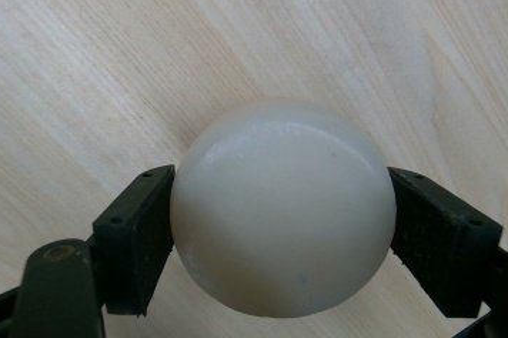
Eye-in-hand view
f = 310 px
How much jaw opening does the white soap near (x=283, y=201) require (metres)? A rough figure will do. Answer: Best guess: 0.06m.
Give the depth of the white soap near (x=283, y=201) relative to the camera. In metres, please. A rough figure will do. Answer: I'd estimate 0.07m.
